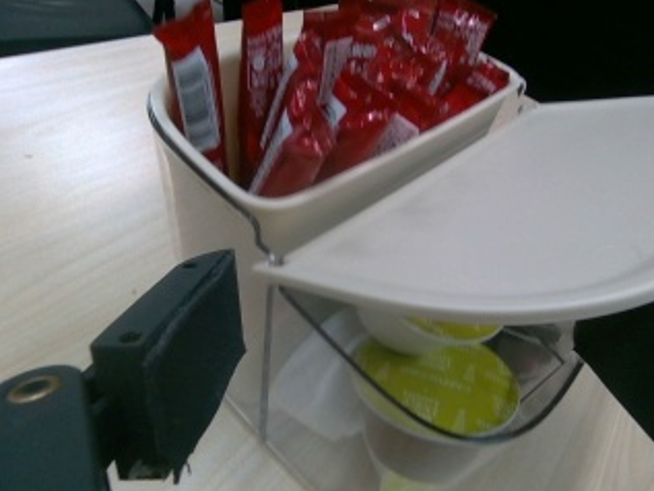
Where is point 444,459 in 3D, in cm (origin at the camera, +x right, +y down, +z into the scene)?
(3.6, 6.4, 13.2)

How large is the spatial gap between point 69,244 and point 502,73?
0.25m

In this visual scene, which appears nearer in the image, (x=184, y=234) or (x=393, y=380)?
(x=393, y=380)

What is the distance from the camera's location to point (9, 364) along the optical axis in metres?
0.21

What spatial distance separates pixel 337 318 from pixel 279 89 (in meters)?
0.08

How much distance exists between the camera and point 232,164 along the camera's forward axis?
0.573 feet

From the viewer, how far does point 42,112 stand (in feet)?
1.12

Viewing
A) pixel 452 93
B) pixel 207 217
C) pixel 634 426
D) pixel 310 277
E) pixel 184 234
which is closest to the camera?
pixel 310 277

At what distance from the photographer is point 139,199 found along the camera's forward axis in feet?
0.98

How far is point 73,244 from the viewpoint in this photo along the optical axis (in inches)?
10.49

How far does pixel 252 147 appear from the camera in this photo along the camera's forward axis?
170 mm

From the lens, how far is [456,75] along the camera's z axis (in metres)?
0.20

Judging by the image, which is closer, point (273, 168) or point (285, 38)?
point (273, 168)

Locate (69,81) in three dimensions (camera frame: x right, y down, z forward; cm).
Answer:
(-20.7, -13.3, 37.6)

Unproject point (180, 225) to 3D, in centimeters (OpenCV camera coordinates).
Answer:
(-5.0, -0.7, 15.8)

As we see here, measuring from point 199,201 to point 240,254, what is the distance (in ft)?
0.07

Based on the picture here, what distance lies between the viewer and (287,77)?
14.5cm

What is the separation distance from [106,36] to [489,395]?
39.20 inches

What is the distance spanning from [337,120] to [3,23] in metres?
0.99

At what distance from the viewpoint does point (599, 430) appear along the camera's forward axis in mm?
233

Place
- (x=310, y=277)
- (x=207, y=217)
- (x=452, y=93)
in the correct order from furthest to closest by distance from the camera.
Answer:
(x=452, y=93), (x=207, y=217), (x=310, y=277)

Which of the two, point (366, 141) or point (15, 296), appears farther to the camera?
point (15, 296)

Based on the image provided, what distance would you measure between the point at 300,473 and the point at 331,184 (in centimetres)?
14.0
